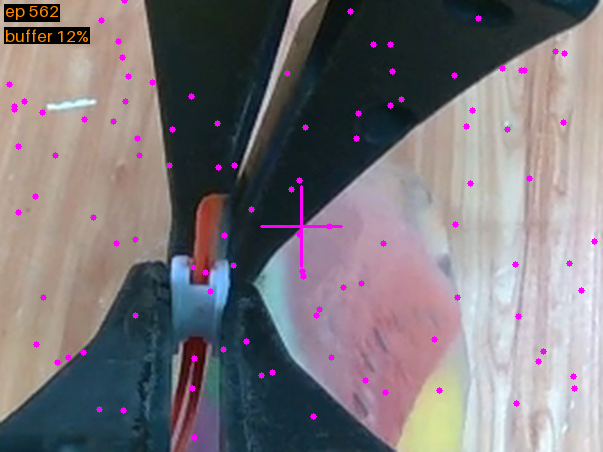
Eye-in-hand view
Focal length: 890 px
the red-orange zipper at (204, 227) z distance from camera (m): 0.147
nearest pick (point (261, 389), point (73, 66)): point (261, 389)
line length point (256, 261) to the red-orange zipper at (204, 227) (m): 0.015
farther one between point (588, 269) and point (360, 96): point (588, 269)
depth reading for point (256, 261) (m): 0.158
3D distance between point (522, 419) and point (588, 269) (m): 0.072
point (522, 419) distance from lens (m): 0.391
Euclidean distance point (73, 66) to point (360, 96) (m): 0.356
